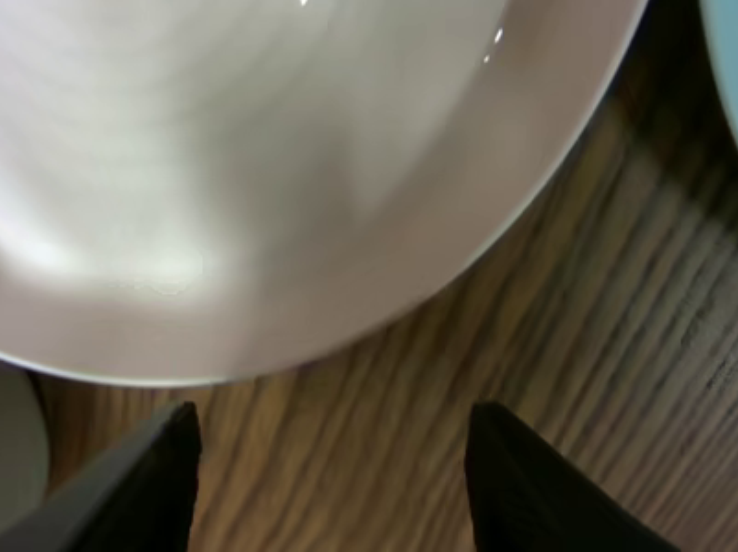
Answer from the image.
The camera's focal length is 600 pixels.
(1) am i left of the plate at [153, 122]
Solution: No
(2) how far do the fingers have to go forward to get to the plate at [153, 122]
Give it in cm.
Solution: Roughly 4.7cm
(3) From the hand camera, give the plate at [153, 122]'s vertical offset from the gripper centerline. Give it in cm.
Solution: 3.8cm up
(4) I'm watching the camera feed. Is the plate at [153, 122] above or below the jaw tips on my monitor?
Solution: Above
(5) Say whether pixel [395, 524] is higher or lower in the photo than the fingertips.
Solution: Lower
